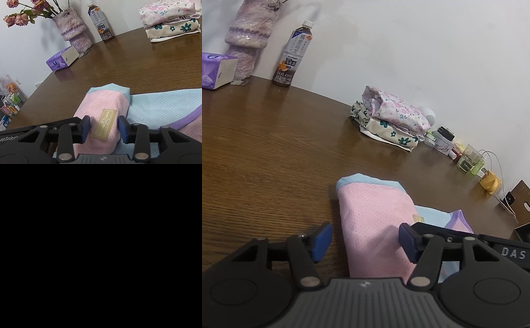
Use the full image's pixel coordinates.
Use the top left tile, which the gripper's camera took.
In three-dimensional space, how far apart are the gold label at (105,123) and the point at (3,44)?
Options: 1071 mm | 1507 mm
1507 mm
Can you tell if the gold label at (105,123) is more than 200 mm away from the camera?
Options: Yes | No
No
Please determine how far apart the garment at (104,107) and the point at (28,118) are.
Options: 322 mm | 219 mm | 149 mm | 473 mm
322 mm
